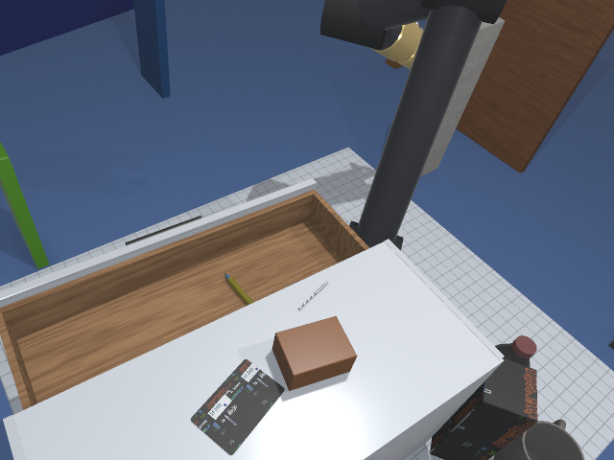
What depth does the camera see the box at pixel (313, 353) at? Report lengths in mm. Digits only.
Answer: 500
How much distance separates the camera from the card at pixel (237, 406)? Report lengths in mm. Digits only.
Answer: 485
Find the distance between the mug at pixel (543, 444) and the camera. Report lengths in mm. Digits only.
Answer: 763
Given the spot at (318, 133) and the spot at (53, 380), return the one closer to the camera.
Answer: spot at (53, 380)
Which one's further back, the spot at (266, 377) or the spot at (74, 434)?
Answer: spot at (266, 377)
